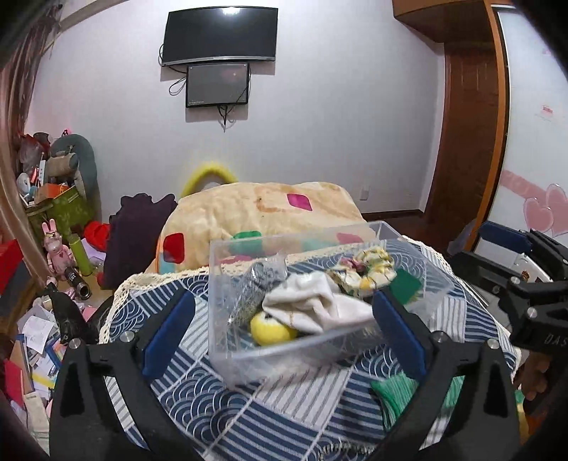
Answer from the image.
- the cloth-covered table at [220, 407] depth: 15.0 centimeters.
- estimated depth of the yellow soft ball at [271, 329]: 19.3 centimeters.
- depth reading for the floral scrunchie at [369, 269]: 22.1 centimeters.
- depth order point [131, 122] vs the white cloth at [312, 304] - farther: Point [131, 122].
